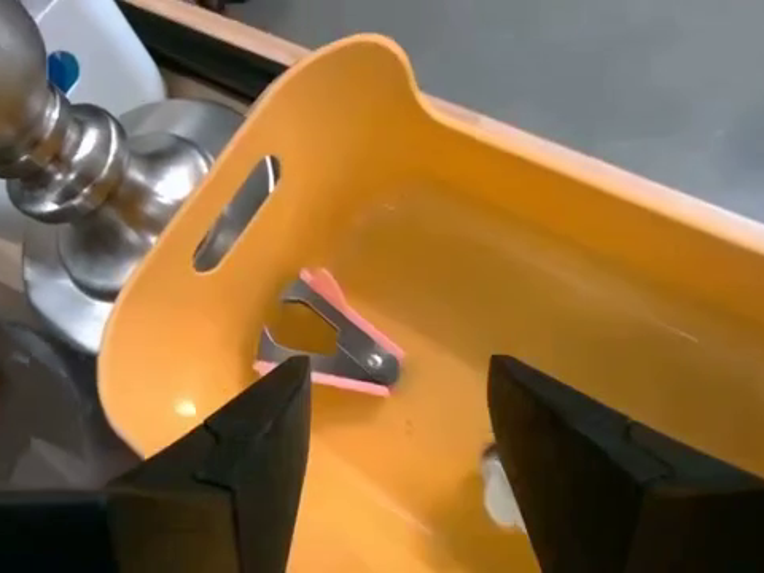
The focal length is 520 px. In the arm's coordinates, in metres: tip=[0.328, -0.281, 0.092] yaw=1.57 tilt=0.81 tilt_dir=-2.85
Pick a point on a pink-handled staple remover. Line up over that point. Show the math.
Pink-handled staple remover: pixel (360, 368)
Where the gripper would land: (460, 432)
Offset right in the image ~ -0.034 m
Offset up in the image ~ 0.023 m
Image right, in the arm's axes = (cos(yaw), sin(yaw)) = (cos(1.57), sin(1.57)) = (0.001, 1.000)
Image up, in the arm's axes = (-sin(yaw), cos(yaw)) = (-1.000, 0.001)
Move = offset right * image right + offset up * image up = -0.034 * (0.001, 1.000) + 0.023 * (-1.000, 0.001) = (-0.023, -0.034) m
Goal = tip + move = (0.328, -0.281) + (-0.023, -0.034) = (0.305, -0.315) m
Distance to move = sqrt((-0.023)**2 + (-0.034)**2) = 0.041 m
Already lined up (within 0.02 m)? 0.041 >= 0.02, so no
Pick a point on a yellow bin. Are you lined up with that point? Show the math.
Yellow bin: pixel (505, 249)
Where the gripper would land: (460, 432)
Offset right in the image ~ 0.024 m
Offset up in the image ~ 0.068 m
Image right, in the arm's axes = (cos(yaw), sin(yaw)) = (cos(1.57), sin(1.57)) = (0.001, 1.000)
Image up, in the arm's axes = (-sin(yaw), cos(yaw)) = (-1.000, 0.001)
Move = offset right * image right + offset up * image up = 0.024 * (0.001, 1.000) + 0.068 * (-1.000, 0.001) = (-0.068, 0.024) m
Goal = tip + move = (0.328, -0.281) + (-0.068, 0.024) = (0.260, -0.257) m
Distance to move = sqrt((-0.068)**2 + 0.024**2) = 0.072 m
Lined up (within 0.02 m)? 0.072 >= 0.02, so no
